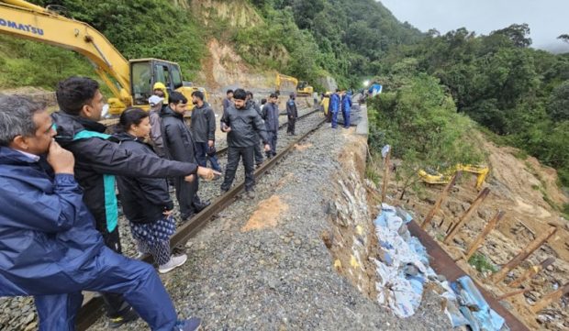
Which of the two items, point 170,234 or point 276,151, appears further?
point 276,151

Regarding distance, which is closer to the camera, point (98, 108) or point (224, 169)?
point (98, 108)

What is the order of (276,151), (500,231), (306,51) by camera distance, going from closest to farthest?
(276,151)
(500,231)
(306,51)

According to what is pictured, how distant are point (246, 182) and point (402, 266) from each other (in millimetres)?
3662

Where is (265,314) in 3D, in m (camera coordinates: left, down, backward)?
(0.17, 1.35, -2.36)

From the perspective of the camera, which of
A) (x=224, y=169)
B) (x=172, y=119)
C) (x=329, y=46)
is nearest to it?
(x=172, y=119)

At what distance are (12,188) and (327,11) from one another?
67098 mm

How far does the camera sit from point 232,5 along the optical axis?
23188 mm

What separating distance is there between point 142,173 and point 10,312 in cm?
220

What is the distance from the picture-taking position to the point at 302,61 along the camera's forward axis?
27.6 metres

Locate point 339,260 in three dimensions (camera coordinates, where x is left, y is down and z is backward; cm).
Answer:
(-78, 136, -370)

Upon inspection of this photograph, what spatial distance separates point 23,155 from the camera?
1320mm

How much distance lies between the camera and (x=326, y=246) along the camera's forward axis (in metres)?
3.74

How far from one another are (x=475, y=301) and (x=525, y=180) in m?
22.4

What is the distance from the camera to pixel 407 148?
1669 centimetres

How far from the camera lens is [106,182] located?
1.86m

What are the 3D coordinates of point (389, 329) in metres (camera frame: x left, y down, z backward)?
(-1.17, 1.83, -2.89)

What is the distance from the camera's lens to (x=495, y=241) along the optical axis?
11453 millimetres

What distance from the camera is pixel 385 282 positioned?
4629 millimetres

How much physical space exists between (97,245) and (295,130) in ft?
32.6

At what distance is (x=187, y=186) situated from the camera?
376 centimetres

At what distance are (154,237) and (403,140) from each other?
56.4 feet

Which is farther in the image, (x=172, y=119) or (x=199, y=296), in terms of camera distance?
(x=172, y=119)
